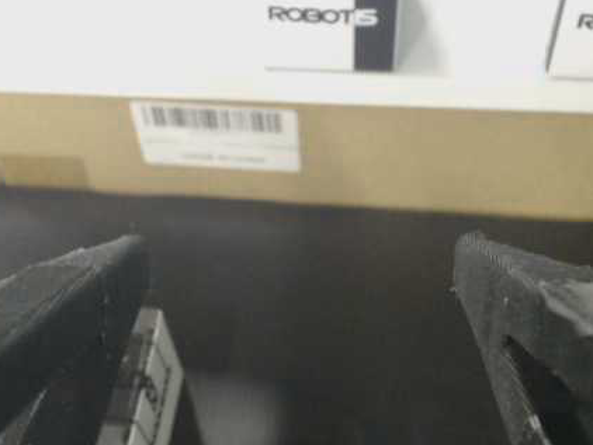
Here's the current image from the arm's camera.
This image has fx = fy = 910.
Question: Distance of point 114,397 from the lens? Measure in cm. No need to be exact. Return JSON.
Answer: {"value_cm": 31}

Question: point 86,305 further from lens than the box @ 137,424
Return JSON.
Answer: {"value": false}

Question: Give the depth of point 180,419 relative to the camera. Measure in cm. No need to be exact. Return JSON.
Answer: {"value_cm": 36}

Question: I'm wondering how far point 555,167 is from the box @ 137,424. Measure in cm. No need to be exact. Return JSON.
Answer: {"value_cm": 20}

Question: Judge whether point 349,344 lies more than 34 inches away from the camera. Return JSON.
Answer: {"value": false}

